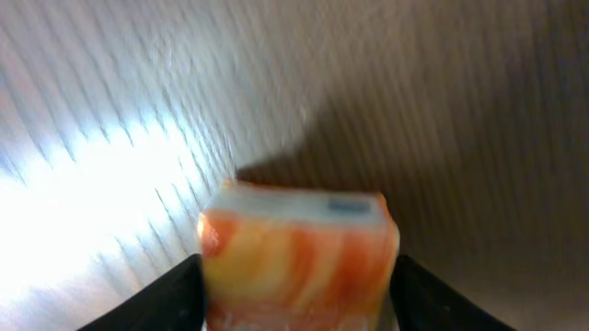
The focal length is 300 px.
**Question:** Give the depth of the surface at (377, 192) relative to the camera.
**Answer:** 0.098 metres

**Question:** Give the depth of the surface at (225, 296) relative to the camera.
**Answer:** 0.082 metres

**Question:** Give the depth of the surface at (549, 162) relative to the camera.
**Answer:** 0.090 metres

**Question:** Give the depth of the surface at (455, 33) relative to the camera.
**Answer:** 0.082 metres

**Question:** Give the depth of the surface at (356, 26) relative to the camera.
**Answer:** 0.083 metres

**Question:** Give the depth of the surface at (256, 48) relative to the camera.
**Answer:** 0.087 metres

